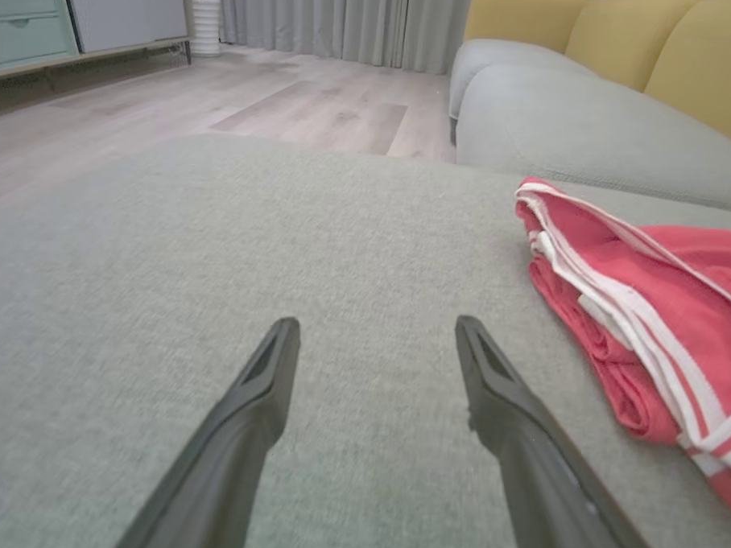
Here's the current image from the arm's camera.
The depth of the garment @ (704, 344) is 16.5cm.
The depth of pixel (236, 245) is 24.6cm.
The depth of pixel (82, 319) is 19.1cm.
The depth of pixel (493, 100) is 94.5cm.
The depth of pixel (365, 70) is 300.3cm.
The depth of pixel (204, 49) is 277.5cm.
